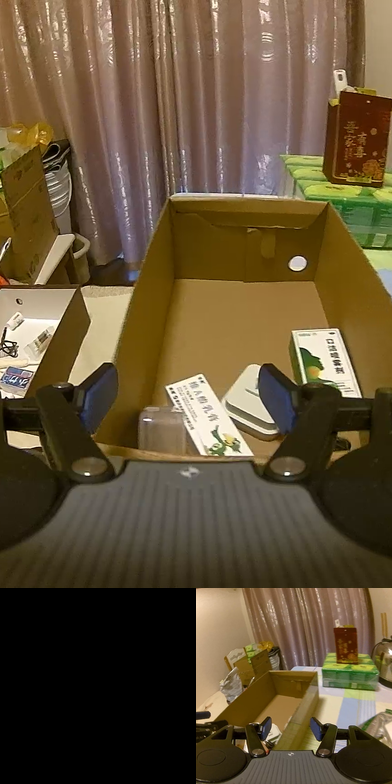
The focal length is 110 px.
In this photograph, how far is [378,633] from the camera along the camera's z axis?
91.5 cm

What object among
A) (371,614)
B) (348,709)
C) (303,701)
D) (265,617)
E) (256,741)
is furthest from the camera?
(265,617)

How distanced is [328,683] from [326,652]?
1065mm

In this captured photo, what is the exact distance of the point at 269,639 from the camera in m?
1.654

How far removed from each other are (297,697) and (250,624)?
1.758m

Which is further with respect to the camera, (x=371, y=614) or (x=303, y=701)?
(x=371, y=614)

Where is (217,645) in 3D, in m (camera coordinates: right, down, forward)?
(-1.081, -0.607, 1.283)

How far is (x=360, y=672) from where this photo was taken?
1.365ft

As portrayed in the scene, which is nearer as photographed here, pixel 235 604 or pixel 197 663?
pixel 197 663

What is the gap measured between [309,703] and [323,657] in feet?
4.257

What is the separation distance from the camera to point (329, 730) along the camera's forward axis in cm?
8.2

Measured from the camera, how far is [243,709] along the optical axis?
0.359 meters

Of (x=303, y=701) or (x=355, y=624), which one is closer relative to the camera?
(x=303, y=701)

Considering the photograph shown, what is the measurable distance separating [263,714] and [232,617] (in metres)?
1.767

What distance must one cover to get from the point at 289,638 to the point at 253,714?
1.347 m

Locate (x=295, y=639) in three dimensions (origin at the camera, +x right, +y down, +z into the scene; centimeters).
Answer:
(2.5, -64.0, 145.7)

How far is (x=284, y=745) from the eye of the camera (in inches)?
7.94

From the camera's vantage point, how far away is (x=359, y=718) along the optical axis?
33.2 centimetres

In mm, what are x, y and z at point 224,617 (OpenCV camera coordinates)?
(-1042, -1071, 1268)

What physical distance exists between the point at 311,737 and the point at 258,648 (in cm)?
133.4

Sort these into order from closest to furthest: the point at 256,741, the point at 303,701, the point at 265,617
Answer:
1. the point at 256,741
2. the point at 303,701
3. the point at 265,617

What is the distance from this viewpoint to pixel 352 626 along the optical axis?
15.92 inches

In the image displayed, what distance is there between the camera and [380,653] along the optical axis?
0.418 meters
